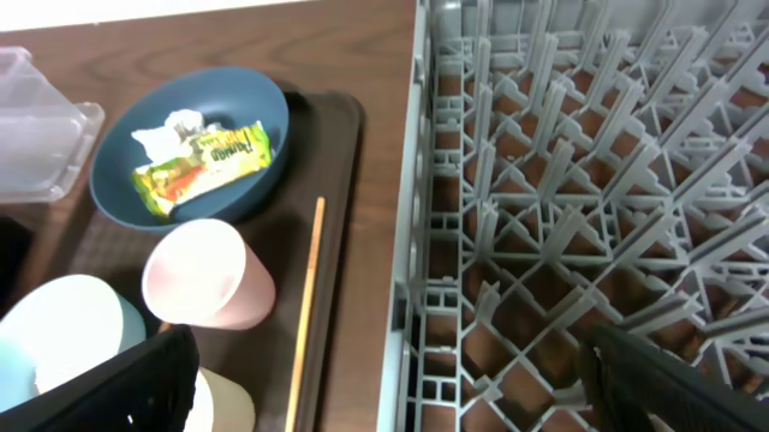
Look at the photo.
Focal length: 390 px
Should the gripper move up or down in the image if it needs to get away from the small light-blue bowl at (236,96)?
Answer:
down
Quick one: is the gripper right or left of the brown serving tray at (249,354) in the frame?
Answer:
right
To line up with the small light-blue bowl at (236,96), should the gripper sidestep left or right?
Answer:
left
